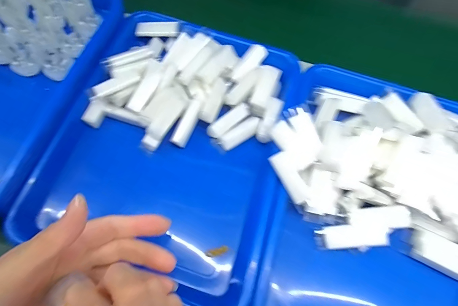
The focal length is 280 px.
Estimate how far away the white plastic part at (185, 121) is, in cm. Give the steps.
Edge pixels: (199, 99), (176, 145)
Real size ~ 6.1 cm
Size in pixels = sqrt((199 - 176)**2 + (145 - 99)**2) = 51 px
Depth = focal length * real size / size in pixels = 280 * 6.1 / 51 = 33.5 cm
